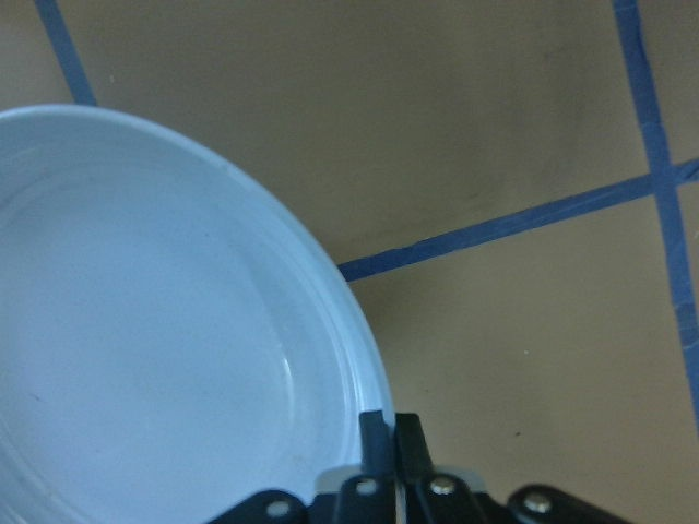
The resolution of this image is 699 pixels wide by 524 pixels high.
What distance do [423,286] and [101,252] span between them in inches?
5.60

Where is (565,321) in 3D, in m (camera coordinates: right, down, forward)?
(0.104, 0.029, 0.247)

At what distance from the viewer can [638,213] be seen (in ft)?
0.765

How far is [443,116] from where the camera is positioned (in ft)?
0.755

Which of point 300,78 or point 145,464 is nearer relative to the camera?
point 145,464

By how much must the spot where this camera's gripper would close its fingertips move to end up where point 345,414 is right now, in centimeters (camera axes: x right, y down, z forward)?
(-1.4, -0.4, 1.7)

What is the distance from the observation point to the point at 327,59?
0.228 meters

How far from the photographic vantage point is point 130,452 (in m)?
0.200

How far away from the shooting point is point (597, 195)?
0.233 metres

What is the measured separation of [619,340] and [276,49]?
0.697ft

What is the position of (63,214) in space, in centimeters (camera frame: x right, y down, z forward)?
(-10.1, -1.7, 17.8)

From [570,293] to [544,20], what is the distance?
0.407ft

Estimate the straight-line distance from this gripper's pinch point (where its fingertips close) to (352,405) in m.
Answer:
0.021

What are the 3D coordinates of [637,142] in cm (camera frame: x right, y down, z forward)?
(12.8, -5.4, 22.7)

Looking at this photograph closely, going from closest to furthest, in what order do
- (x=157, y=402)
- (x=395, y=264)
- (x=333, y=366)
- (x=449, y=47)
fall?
(x=333, y=366), (x=157, y=402), (x=449, y=47), (x=395, y=264)

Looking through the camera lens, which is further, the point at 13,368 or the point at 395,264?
the point at 395,264

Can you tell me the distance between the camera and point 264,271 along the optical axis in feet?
0.591

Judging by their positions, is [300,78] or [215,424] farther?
[300,78]

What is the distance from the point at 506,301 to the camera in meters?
0.248

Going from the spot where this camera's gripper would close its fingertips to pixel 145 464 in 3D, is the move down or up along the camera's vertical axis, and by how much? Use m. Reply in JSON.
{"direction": "down", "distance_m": 0.022}

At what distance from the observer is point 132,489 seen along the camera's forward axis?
201 mm

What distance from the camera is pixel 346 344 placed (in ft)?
0.565

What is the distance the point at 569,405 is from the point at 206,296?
18.8 centimetres

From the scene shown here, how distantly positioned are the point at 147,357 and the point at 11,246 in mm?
62

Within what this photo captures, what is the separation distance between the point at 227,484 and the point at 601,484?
0.194 m

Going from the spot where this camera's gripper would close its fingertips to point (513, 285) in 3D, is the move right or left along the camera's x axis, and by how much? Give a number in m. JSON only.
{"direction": "right", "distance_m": 0.066}

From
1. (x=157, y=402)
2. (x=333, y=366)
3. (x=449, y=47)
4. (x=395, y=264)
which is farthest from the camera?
(x=395, y=264)
